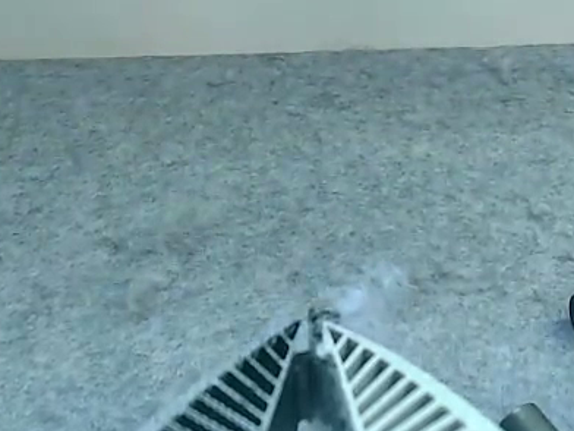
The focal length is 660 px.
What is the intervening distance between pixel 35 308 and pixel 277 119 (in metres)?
0.17

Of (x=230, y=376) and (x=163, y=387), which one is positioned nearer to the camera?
(x=230, y=376)

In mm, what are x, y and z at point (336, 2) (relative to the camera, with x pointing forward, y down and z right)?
(431, -139, 32)

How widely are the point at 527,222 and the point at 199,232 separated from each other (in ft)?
0.52

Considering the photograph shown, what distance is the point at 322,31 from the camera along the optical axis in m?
0.44

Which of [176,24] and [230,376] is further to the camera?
[176,24]

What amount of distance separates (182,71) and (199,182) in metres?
0.12

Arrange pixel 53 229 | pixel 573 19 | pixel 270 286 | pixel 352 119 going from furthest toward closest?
1. pixel 573 19
2. pixel 352 119
3. pixel 53 229
4. pixel 270 286

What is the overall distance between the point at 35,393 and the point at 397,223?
0.557 ft

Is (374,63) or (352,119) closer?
(352,119)

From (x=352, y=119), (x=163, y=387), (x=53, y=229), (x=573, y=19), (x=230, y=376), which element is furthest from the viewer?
(x=573, y=19)

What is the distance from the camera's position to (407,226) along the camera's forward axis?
0.31 meters

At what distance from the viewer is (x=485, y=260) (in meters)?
0.29

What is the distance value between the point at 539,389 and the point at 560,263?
0.232 ft

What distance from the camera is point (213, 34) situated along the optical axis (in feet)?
1.47

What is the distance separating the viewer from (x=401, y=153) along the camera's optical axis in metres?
0.36

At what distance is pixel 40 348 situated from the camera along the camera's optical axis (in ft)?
0.90

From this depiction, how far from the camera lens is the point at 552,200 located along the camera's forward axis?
1.050 feet

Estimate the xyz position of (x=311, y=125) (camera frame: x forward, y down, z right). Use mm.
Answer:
(384, -52, 14)

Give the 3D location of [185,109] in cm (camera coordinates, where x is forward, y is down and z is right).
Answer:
(40.4, -6.3, -6.0)

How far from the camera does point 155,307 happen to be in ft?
0.94

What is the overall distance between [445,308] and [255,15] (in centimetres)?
25.3

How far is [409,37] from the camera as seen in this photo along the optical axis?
443mm
